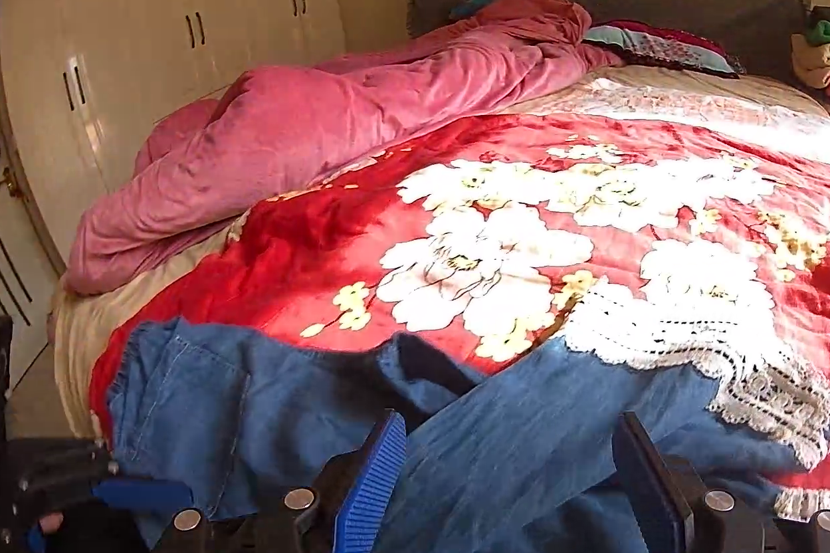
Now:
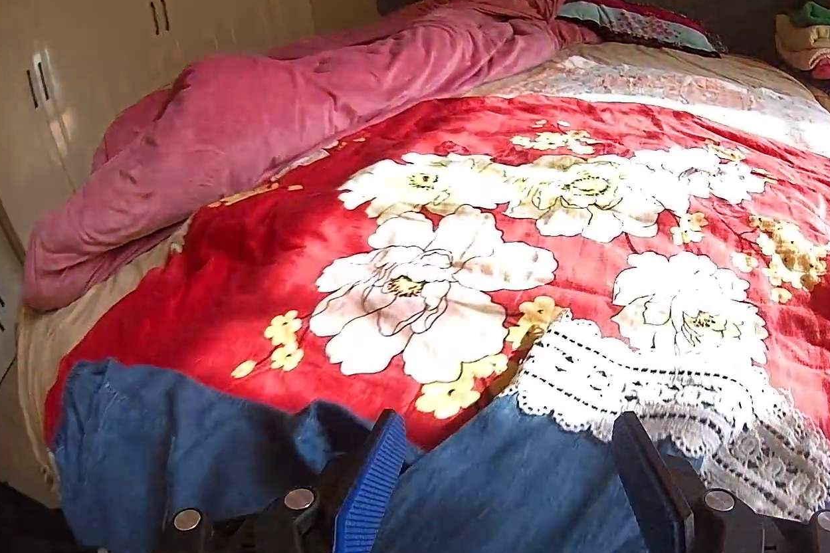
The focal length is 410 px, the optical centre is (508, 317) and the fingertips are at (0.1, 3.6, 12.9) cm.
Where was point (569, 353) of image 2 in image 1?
[606, 309]
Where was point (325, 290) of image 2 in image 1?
[389, 267]
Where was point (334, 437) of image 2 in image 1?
[413, 361]
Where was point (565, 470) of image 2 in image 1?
[607, 389]
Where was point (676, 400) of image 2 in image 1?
[696, 339]
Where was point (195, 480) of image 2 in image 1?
[269, 411]
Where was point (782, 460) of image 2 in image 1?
[789, 395]
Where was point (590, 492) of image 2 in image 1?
[628, 403]
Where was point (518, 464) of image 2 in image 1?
[568, 383]
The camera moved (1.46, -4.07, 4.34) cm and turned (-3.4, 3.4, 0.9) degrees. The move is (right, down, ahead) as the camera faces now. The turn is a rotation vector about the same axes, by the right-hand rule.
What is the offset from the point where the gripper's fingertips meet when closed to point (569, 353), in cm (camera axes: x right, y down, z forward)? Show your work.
Same point in image 1: (606, 309)
Lens distortion: small
Without the rotation = (606, 309) rotated by (3.4, -3.4, -0.9) degrees = (581, 284)
Shift in y = 284 - 353 = -69 px
Pixels from centre = 284 - 317 = -33 px
Depth = (focal length * move down - pixels from centre * move ahead) / shift = (410 * (-4.07) - (-33) * 4.34) / (-69) = (-1668.7 - (-143.22)) / (-69) = -1525.48 / (-69) = 22.1 cm
Right of the camera = (x - centre x) * depth / focal length = (569 - 508) * 22.1 / 410 = 3.3 cm
Down from the camera = (y - centre y) * depth / focal length = (353 - 317) * 22.1 / 410 = 1.9 cm
Offset = (right, down, depth) - fingertips = (3.3, 1.9, 22.1) - (0.1, 3.6, 12.9) = (3.2, -1.7, 9.2) cm
Would closing now pinch that exact spot? no
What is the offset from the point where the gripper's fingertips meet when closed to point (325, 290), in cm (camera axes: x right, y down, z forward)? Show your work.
Same point in image 1: (389, 267)
Lens distortion: small
Without the rotation = (389, 267) rotated by (3.4, -3.4, -0.9) degrees = (360, 243)
Shift in y = 243 - 290 = -47 px
Pixels from centre = 243 - 317 = -74 px
Depth = (focal length * move down - pixels from centre * move ahead) / shift = (410 * (-4.07) - (-74) * 4.34) / (-47) = (-1668.7 - (-321.16)) / (-47) = -1347.54 / (-47) = 28.7 cm
Right of the camera: about -13.8 cm
Down from the camera: about -2.0 cm
Offset = (right, down, depth) - fingertips = (-13.8, -2.0, 28.7) - (0.1, 3.6, 12.9) = (-13.9, -5.6, 15.8) cm
Would closing now pinch that exact spot? no
